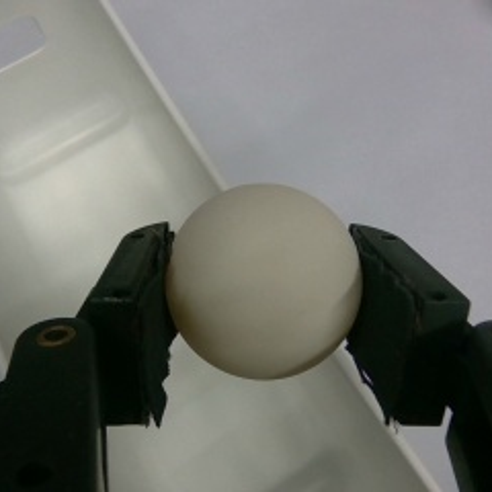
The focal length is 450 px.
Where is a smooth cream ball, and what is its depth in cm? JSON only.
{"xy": [263, 273], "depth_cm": 8.1}
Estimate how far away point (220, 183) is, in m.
0.158
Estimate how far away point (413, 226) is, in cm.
24.6
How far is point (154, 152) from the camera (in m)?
0.265
